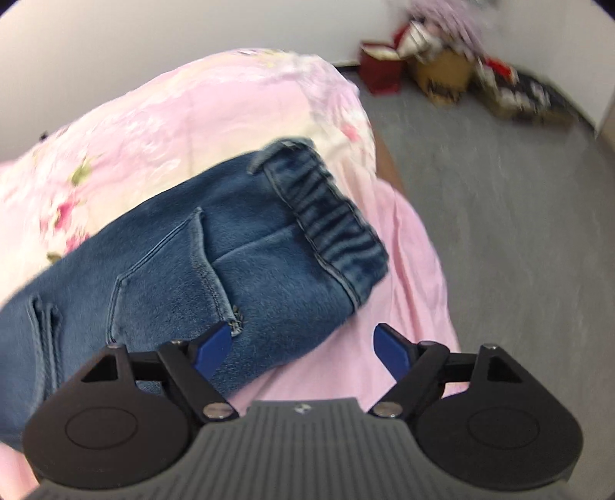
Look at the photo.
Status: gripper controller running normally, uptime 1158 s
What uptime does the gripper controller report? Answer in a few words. 1158 s
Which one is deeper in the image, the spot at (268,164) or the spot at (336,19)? spot at (336,19)
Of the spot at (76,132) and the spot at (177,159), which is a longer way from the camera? spot at (76,132)
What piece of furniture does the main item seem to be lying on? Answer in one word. Bed
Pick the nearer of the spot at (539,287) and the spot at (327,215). spot at (327,215)
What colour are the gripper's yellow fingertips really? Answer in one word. Blue
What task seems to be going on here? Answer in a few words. Folding a pair of jeans
